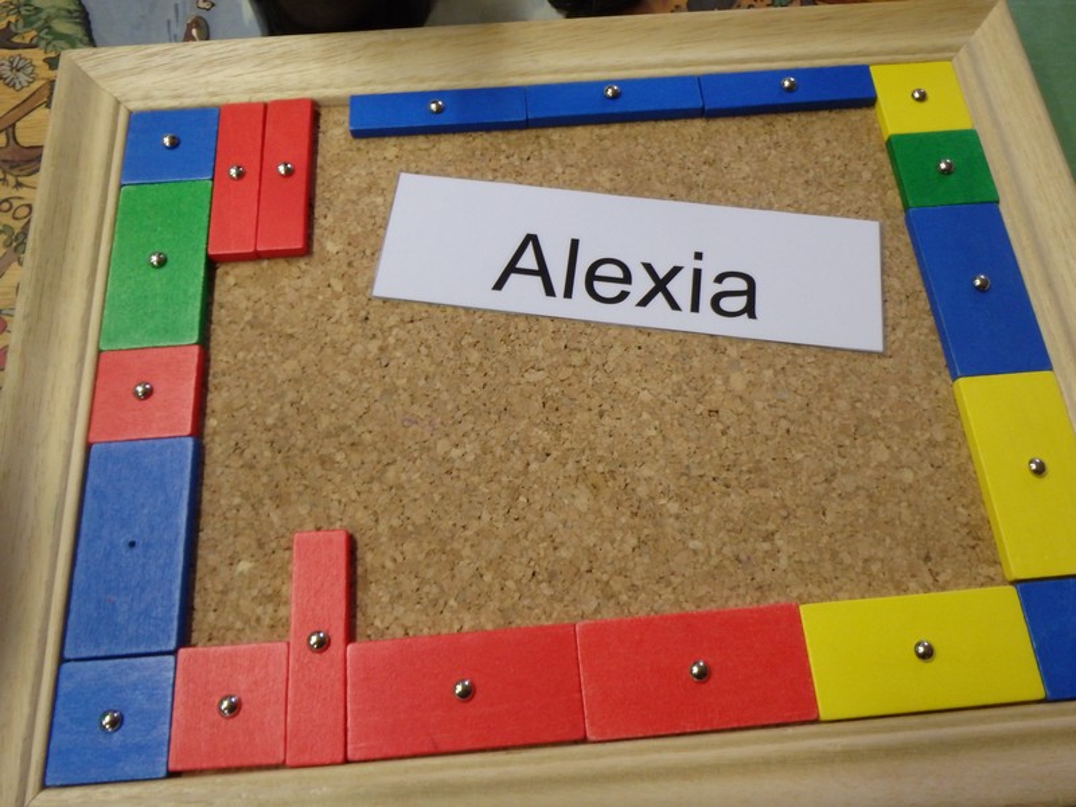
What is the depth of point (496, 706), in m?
0.189
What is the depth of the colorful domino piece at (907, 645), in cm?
19.4
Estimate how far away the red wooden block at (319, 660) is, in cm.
19.4
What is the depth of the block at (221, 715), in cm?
18.9
